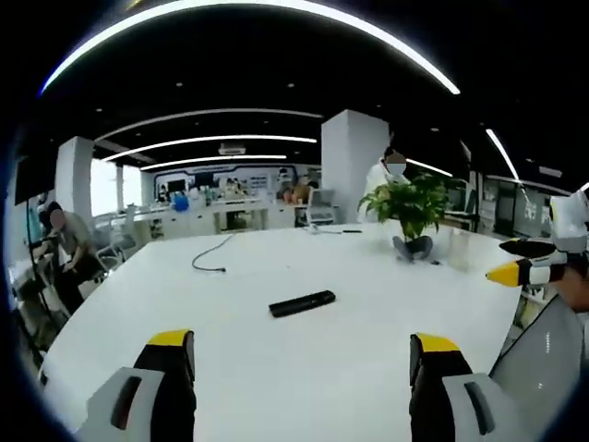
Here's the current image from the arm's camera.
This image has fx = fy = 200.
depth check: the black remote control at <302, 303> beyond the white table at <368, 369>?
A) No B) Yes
B
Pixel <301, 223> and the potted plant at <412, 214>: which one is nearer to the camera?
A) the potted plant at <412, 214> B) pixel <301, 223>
A
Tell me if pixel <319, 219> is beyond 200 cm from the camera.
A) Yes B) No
A
